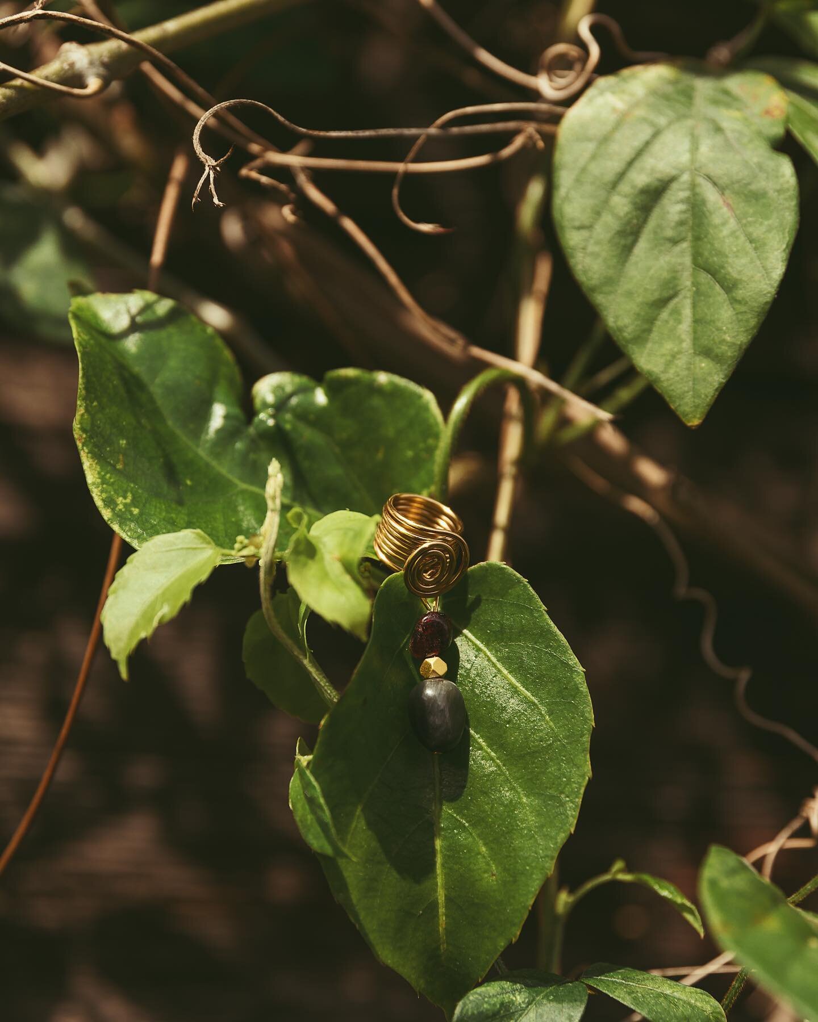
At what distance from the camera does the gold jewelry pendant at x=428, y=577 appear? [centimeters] 13.4
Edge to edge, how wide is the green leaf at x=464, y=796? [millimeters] 31
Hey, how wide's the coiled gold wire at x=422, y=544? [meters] 0.010
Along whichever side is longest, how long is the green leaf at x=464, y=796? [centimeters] 5.0
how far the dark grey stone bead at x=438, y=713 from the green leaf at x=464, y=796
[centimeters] 1.2
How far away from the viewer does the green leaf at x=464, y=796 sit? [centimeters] 13.4
